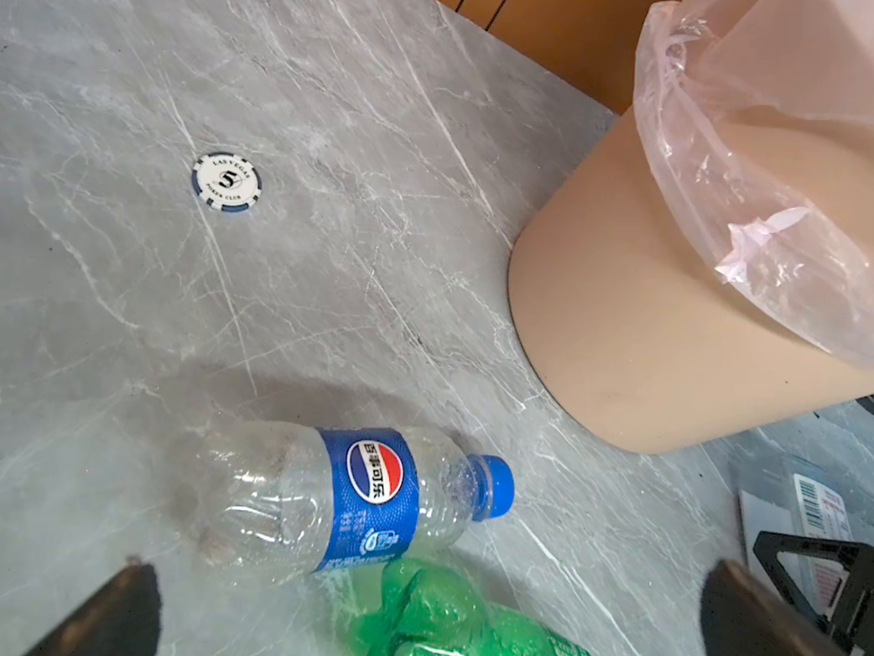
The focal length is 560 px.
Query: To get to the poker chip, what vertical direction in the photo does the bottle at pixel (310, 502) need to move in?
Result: up
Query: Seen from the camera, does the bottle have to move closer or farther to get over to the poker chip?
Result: farther
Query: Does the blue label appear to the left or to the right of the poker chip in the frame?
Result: right
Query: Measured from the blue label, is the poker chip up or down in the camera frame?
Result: up
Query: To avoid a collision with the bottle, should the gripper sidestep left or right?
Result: right
